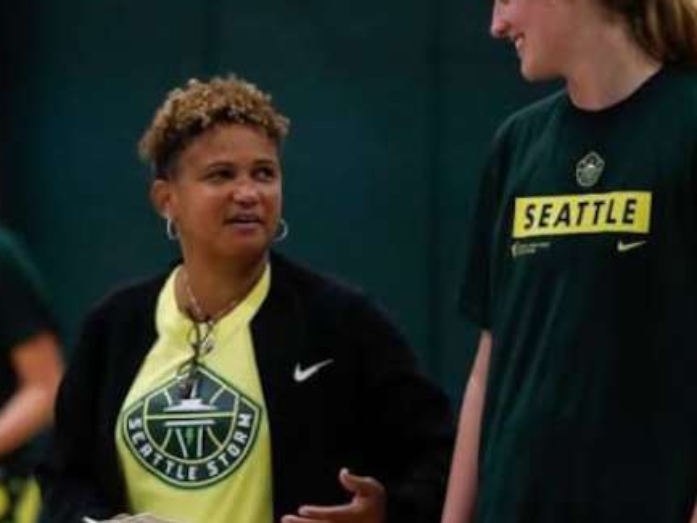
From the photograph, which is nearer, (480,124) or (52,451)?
(52,451)

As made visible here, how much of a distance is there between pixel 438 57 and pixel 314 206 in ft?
2.44

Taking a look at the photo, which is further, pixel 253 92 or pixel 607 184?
pixel 253 92

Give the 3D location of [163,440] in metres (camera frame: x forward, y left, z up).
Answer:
(7.49, 0.32, -0.30)

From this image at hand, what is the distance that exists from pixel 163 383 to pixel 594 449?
1387 millimetres

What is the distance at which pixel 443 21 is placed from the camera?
43.3 feet

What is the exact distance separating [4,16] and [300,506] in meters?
7.73

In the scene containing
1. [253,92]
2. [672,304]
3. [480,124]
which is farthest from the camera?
[480,124]

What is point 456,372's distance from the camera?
1305cm

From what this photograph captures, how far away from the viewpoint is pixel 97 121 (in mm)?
14602

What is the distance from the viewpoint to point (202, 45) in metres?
14.1

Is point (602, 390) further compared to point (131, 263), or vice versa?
point (131, 263)

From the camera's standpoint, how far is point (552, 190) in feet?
21.6

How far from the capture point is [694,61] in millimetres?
6593

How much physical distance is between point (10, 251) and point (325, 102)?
4.19ft

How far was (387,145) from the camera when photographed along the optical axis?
13.4m

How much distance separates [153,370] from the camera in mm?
7638

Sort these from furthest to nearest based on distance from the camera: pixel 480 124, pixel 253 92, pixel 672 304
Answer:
pixel 480 124, pixel 253 92, pixel 672 304

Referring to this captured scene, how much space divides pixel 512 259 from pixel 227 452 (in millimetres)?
920

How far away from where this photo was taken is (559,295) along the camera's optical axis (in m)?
6.46

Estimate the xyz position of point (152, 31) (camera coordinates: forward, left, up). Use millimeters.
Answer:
(14296, 639, 749)

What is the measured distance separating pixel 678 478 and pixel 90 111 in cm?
846

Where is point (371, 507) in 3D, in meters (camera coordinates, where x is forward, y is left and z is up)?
(7.15, -0.04, -0.40)
